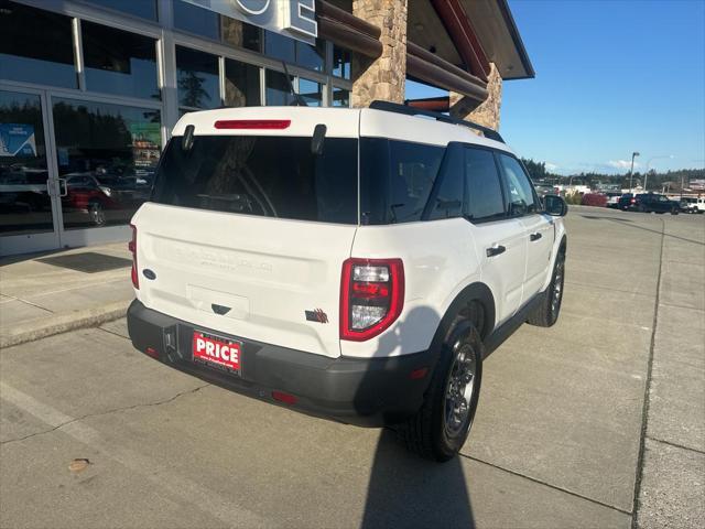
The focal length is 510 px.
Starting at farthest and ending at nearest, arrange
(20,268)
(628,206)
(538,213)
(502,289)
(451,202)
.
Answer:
(628,206), (20,268), (538,213), (502,289), (451,202)

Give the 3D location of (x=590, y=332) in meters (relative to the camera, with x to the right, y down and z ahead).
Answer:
(2.56, 0.73, 5.45)

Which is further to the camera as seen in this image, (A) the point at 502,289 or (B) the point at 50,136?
(B) the point at 50,136

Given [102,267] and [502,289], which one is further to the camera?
[102,267]

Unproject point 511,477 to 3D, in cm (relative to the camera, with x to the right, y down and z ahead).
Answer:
(87, 116, 277)

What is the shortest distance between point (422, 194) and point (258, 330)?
1115mm

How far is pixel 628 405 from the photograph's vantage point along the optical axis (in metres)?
3.71

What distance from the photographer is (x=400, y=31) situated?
12055mm

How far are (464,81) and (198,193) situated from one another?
50.4 feet

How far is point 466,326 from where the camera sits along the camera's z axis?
282cm

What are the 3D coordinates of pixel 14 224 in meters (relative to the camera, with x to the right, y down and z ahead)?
(-5.10, -0.61, 7.66)

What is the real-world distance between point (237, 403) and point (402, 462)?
4.11 ft

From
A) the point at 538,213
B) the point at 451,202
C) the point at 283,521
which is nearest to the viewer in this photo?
the point at 283,521

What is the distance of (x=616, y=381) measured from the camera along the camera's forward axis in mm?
4137

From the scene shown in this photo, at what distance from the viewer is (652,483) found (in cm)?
277

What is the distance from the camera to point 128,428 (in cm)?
316

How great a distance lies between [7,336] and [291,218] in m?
3.31

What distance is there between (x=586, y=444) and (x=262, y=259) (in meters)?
2.30

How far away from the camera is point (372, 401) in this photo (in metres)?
2.34

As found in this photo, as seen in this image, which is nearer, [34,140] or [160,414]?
[160,414]

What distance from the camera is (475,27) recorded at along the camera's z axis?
54.9 ft

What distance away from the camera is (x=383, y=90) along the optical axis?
11.7m

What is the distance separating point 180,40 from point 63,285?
560 centimetres
